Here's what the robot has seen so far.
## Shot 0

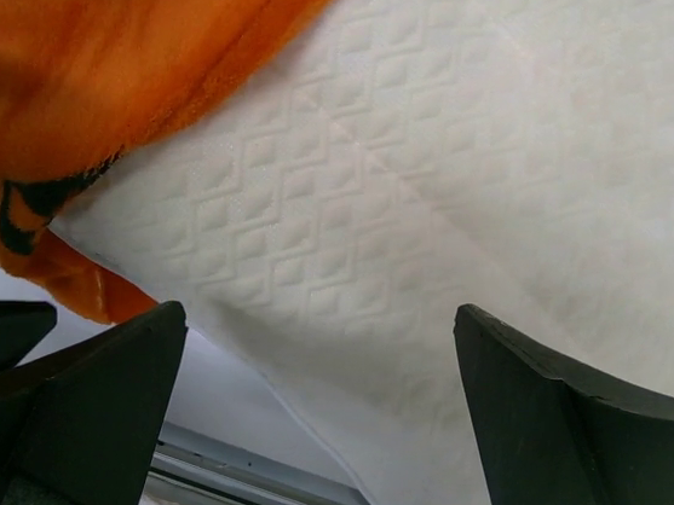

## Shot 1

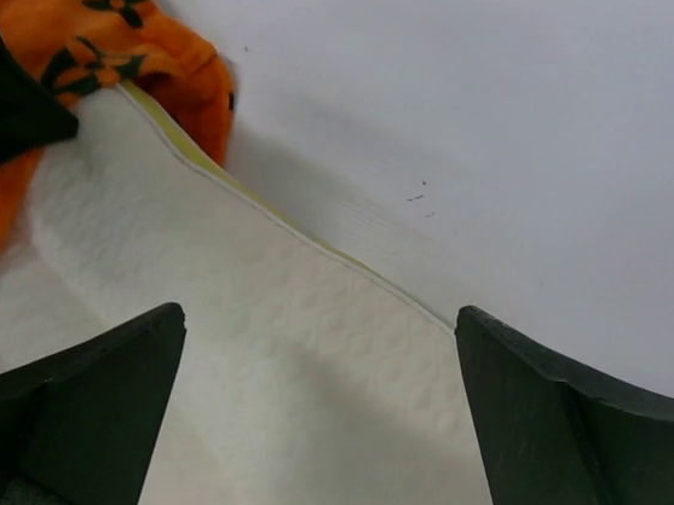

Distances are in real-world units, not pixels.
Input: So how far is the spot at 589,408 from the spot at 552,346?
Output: About 22.4 cm.
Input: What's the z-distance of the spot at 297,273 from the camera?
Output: About 23.3 cm.
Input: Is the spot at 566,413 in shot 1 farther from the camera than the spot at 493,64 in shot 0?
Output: Nope.
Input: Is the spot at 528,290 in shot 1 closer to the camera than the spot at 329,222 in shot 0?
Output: Nope.
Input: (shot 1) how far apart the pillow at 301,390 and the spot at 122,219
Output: About 12.9 cm.
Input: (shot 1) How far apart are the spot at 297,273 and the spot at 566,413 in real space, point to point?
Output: About 16.7 cm.
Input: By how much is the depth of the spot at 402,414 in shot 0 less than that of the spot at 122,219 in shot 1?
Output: 6.8 cm.
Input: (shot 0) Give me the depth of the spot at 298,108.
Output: About 15.8 cm.
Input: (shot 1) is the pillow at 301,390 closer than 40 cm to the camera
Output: Yep.
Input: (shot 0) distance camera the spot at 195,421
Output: About 26.8 cm.
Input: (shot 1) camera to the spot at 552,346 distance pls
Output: About 27.6 cm.
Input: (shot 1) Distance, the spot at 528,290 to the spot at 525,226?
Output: About 3.9 cm.
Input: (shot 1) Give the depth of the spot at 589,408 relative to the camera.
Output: About 7.2 cm.
